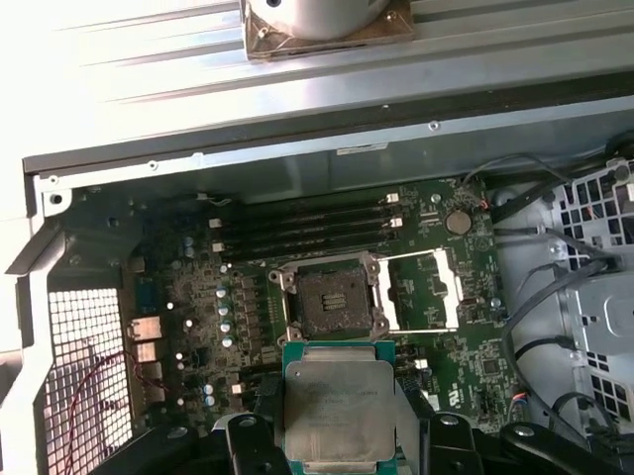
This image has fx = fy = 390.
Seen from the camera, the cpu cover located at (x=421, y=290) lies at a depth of 13 inches.
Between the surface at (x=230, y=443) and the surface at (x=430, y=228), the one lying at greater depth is the surface at (x=430, y=228).
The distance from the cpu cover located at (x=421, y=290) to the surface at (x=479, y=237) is 3 inches.
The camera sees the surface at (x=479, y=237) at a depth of 13 inches.
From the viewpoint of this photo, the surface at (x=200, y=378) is 13 inches away.
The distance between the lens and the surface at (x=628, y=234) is 11 inches.
